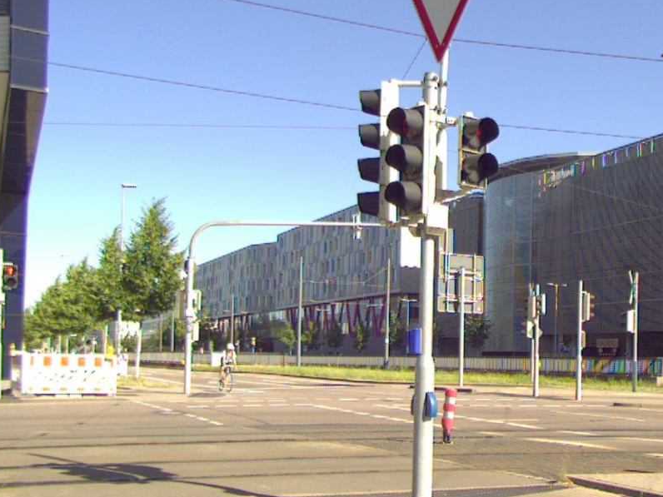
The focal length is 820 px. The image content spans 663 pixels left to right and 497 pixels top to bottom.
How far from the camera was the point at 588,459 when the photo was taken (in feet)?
31.6

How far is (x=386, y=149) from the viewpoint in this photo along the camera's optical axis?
638 cm

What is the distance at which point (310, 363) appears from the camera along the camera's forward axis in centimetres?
5219

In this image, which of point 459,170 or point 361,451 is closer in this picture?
point 459,170

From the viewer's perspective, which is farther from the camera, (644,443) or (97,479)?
(644,443)

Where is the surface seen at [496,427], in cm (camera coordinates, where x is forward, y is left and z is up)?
(1412, -294, -304)

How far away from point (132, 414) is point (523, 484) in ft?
34.8

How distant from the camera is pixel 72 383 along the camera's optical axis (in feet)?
71.7

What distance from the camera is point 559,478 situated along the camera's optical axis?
8.15m

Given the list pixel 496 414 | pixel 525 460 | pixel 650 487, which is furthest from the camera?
pixel 496 414

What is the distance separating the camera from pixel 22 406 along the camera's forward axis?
17700 mm

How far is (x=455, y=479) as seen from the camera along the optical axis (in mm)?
8083

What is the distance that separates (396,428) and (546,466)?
480 centimetres

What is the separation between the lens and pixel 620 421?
15.5 metres

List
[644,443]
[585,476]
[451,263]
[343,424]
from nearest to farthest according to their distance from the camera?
[585,476]
[644,443]
[343,424]
[451,263]

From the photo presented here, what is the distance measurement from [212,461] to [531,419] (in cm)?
827

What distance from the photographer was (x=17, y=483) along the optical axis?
7.88m

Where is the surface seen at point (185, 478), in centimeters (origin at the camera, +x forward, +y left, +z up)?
(815, 142, -218)

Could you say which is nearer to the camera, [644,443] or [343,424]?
[644,443]

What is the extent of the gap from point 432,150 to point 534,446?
228 inches

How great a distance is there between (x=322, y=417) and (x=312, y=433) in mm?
2927

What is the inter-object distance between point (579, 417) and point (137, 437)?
8.83 meters

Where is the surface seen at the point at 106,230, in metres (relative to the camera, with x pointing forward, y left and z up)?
(44.09, 11.33, 0.76)
